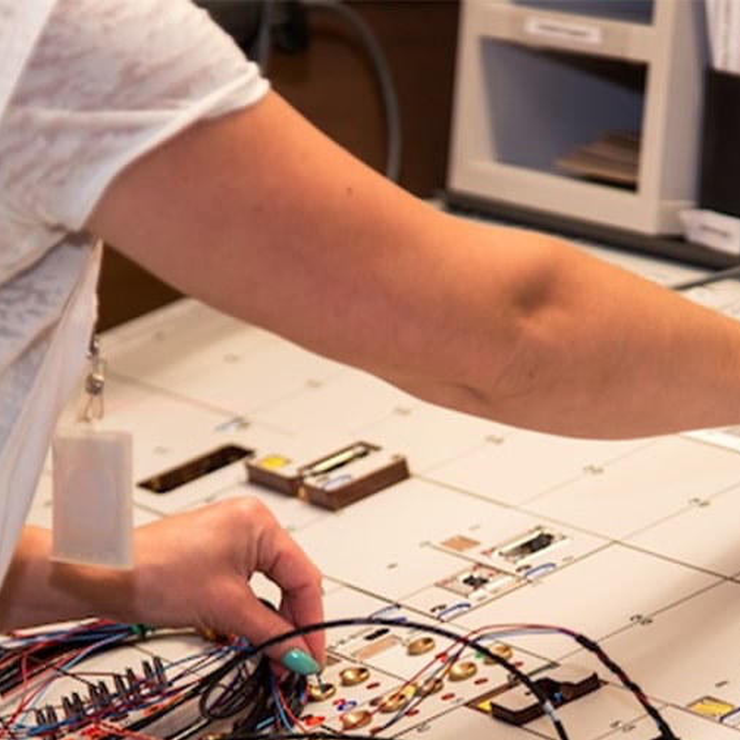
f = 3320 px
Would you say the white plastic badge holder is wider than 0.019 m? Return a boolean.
True

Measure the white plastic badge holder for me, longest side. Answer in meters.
0.08 m

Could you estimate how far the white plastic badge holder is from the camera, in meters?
2.00 m

